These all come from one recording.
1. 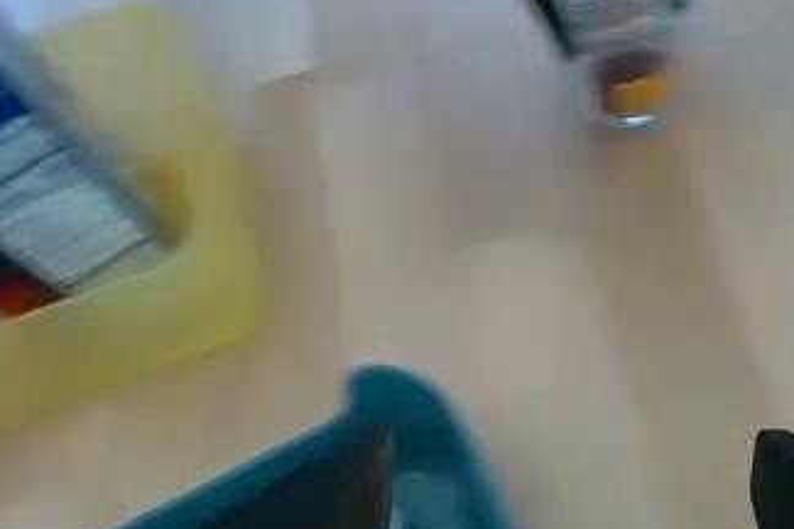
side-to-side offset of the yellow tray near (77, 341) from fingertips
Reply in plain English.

The lateral offset of the yellow tray near (77, 341) from the gripper fingertips is 15.1 cm to the left.

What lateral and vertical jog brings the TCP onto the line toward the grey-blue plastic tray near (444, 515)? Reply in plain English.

Lining the jaws up with the grey-blue plastic tray near (444, 515) requires a translation of 2.8 cm to the left and 9.2 cm down.

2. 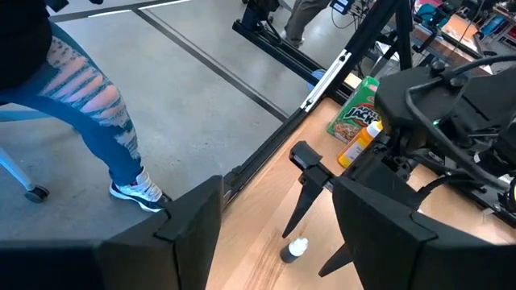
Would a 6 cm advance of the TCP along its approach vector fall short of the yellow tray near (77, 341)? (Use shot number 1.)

yes

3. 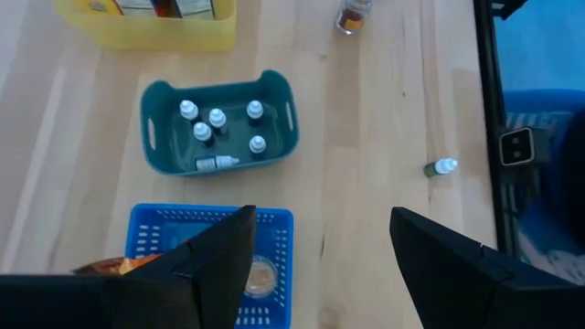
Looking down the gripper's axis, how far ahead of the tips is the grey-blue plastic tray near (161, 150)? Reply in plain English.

In the pointing direction, the distance still to close between the jaws and the grey-blue plastic tray near (161, 150) is 20.9 cm.

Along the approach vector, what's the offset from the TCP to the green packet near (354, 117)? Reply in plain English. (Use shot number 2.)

The approach depth from the fingertips to the green packet near (354, 117) is about 37.0 cm.

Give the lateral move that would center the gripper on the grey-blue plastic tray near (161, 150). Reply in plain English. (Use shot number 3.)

The left/right gap between the gripper fingers and the grey-blue plastic tray near (161, 150) measures 15.6 cm to the left.

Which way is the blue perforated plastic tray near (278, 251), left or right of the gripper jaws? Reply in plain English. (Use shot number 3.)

To grasp the blue perforated plastic tray near (278, 251), the jaws have to slide left.

